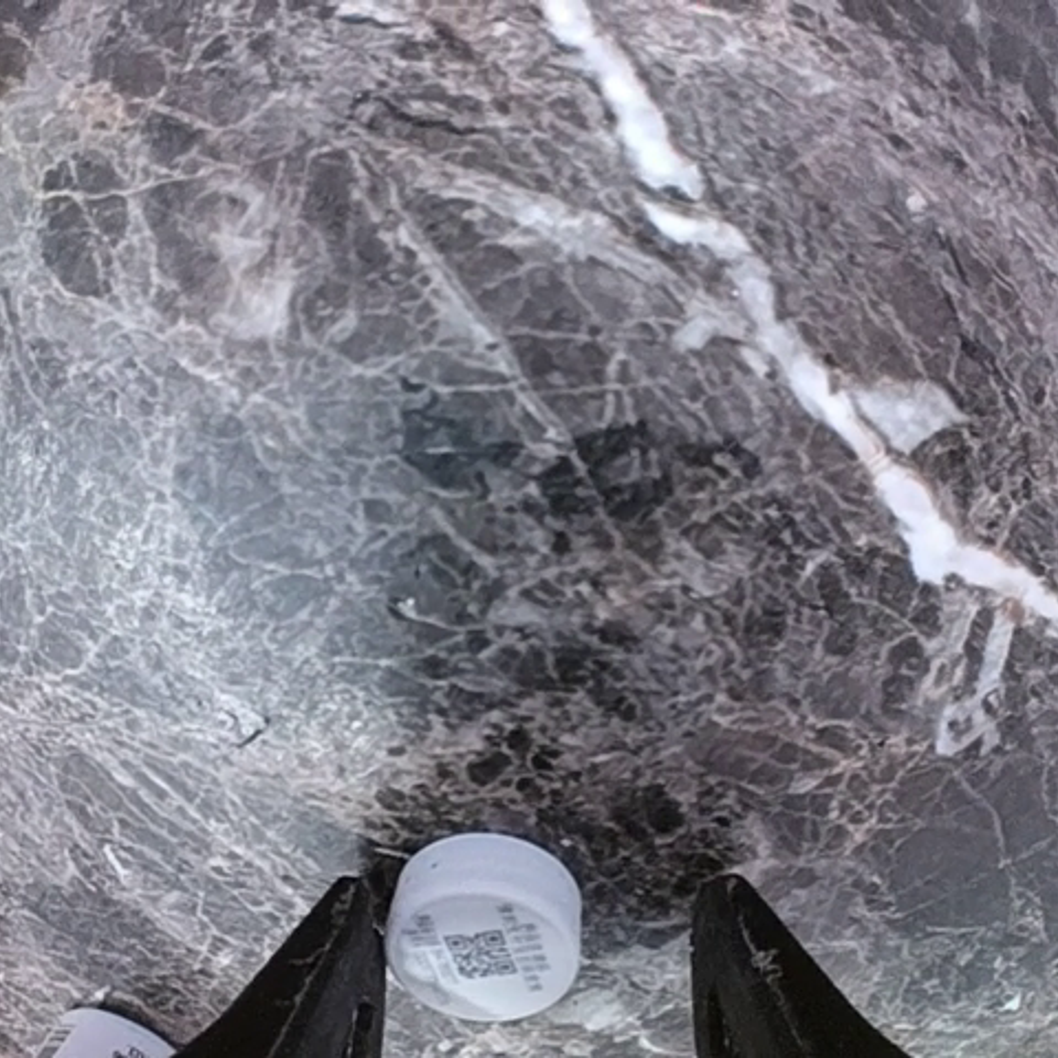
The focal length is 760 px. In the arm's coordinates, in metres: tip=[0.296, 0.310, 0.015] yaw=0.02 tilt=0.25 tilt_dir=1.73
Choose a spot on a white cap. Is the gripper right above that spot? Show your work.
White cap: at (483, 920)
Going straight down, the gripper lands at: (537, 914)
Error right in the image ≈ -0.006 m
Error up in the image ≈ 0.006 m
Image right, in the arm's axes = (cos(yaw), sin(yaw)) = (cos(0.02), sin(0.02)) = (1.000, 0.020)
Image up, in the arm's axes = (-sin(yaw), cos(yaw)) = (-0.020, 1.000)
Move = error right × image right + error up × image up = -0.006 × (1.000, 0.020) + 0.006 × (-0.020, 1.000) = (-0.006, 0.006) m
Goal = tip + move = (0.296, 0.310) + (-0.006, 0.006) = (0.290, 0.316) m
Distance to move = √((-0.006)² + 0.006²) = 0.008 m
Lined up (within 0.02 m)? 0.008 < 0.02, so yes
